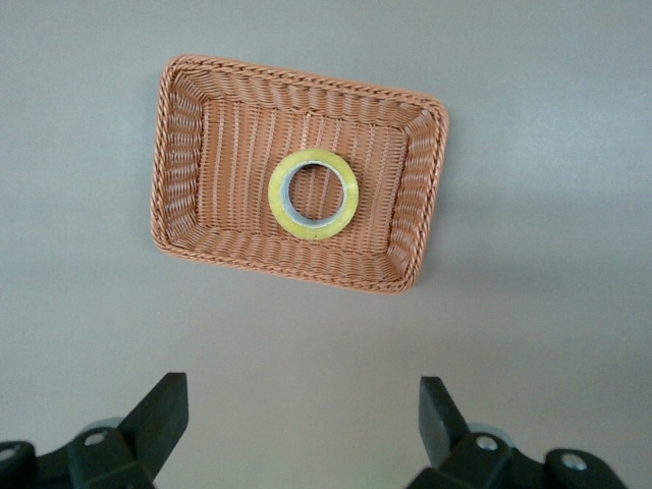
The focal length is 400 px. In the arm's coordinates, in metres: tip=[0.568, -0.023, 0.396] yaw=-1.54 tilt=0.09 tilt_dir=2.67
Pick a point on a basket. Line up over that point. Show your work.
Basket: pixel (181, 182)
Where the gripper would land: (333, 246)
Gap right in the image: about -0.199 m
Gap up in the image: about 0.093 m
Image right, in the arm's axes = (cos(yaw), sin(yaw)) = (cos(-1.54), sin(-1.54)) = (0.031, -1.000)
Image up, in the arm's axes = (-sin(yaw), cos(yaw)) = (1.000, 0.031)
Move = gap right * image right + gap up * image up = -0.199 * (0.031, -1.000) + 0.093 * (1.000, 0.031) = (0.087, 0.202) m
Goal = tip + move = (0.568, -0.023) + (0.087, 0.202) = (0.655, 0.179) m
Distance to move = sqrt(0.087^2 + 0.202^2) = 0.220 m
Already lined up (within 0.02 m)? 0.220 >= 0.02, so no
